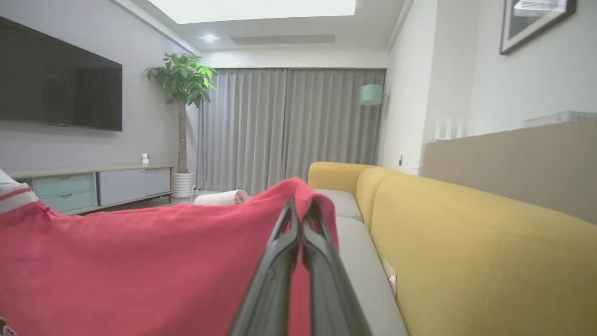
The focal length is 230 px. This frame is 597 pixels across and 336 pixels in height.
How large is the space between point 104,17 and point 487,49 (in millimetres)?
3351

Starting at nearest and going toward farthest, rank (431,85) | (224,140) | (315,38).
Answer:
1. (431,85)
2. (315,38)
3. (224,140)

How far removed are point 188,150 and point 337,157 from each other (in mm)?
2428

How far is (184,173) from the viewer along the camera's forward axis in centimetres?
342.1

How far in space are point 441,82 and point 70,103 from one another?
300.3 centimetres

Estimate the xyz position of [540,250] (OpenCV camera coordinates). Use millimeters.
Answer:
(394, 105, 355)

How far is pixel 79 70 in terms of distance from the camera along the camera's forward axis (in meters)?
1.964

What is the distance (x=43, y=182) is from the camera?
1.594 m

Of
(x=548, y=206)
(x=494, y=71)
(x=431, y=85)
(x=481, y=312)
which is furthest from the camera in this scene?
(x=431, y=85)

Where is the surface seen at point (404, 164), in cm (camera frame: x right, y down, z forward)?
(92.2, -19.3, 200.2)

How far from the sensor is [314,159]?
3.764 metres

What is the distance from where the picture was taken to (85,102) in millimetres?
2047

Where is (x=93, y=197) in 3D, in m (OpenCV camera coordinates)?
(-1.831, 0.099, 1.987)

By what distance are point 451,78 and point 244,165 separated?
316.4 cm

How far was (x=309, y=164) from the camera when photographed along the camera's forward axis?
3.780m

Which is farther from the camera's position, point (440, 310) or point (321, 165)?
point (321, 165)

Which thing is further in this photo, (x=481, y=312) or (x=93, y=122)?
(x=93, y=122)

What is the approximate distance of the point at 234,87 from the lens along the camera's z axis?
3.828 m

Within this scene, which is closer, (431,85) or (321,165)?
(431,85)

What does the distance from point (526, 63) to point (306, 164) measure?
2.928 m

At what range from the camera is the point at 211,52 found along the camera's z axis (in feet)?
12.380

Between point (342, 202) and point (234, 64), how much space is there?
10.260ft

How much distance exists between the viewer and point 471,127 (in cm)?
147.6
